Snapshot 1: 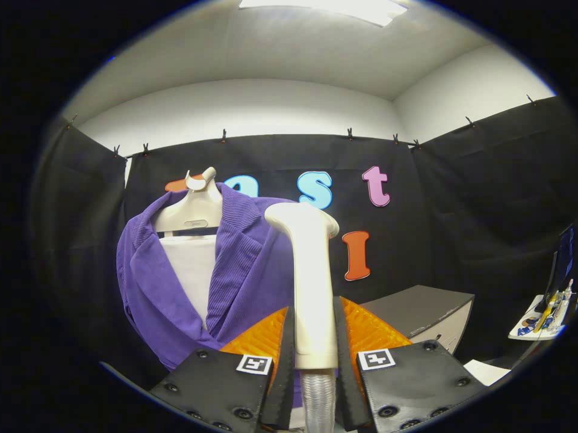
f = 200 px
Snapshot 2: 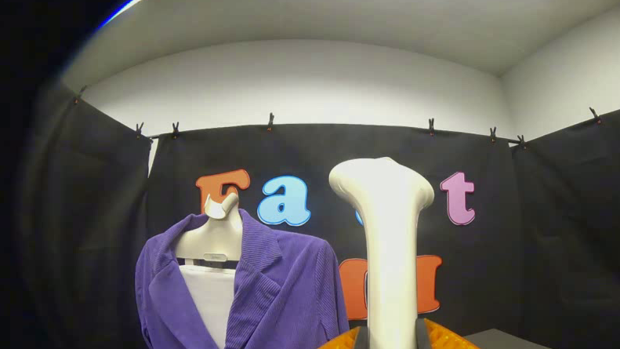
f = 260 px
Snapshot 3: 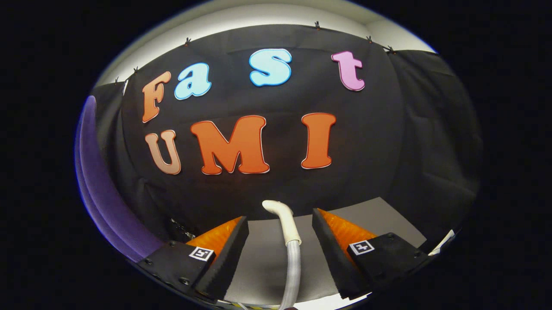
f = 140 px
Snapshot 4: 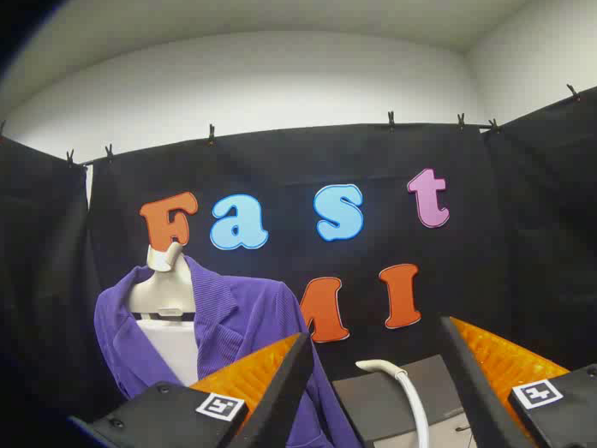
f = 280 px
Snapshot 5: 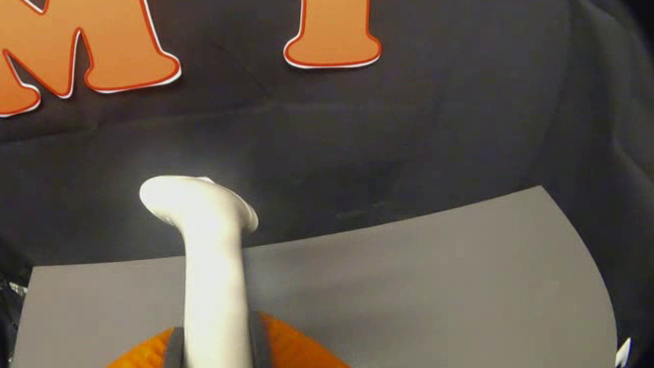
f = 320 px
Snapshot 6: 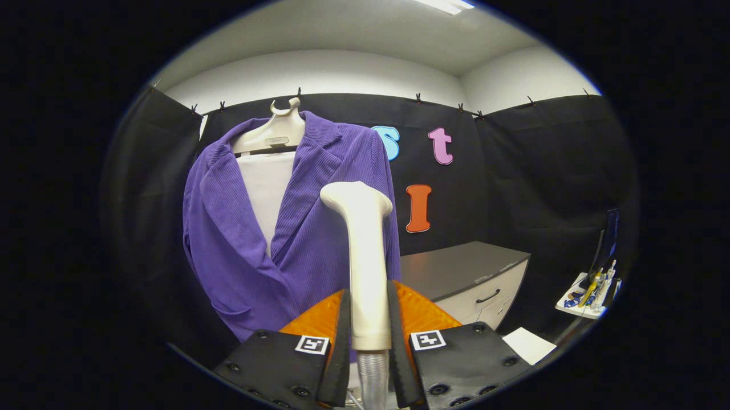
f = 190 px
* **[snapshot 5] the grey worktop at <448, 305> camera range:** 22 cm
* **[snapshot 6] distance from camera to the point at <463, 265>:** 55 cm
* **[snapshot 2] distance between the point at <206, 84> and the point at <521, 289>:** 292 cm
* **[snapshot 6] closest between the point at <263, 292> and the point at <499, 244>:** the point at <263, 292>
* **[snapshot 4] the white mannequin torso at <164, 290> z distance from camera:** 45 cm
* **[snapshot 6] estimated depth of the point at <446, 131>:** 115 cm
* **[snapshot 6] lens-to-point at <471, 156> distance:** 119 cm
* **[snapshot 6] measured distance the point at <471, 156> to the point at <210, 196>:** 148 cm
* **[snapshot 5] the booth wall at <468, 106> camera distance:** 65 cm
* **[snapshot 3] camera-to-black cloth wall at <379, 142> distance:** 69 cm
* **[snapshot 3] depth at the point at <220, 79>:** 52 cm
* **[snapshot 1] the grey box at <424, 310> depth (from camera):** 48 cm
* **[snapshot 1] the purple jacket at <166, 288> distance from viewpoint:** 29 cm
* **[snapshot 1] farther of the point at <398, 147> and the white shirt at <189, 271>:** the point at <398, 147>
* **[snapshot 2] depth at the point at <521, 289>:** 87 cm
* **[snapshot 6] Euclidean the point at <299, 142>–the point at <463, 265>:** 62 cm
